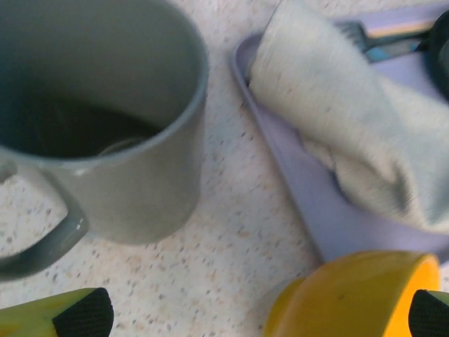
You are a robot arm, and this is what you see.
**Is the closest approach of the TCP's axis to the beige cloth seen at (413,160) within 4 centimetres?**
no

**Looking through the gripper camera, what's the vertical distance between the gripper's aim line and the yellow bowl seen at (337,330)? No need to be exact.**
2 centimetres down

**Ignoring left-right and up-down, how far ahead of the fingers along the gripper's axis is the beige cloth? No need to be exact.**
13 centimetres

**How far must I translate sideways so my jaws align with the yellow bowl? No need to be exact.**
3 centimetres right

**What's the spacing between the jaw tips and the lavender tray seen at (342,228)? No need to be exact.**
13 centimetres

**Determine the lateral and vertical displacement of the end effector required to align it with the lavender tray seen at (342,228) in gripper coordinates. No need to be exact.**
5 centimetres right, 5 centimetres down

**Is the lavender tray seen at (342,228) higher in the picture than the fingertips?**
yes

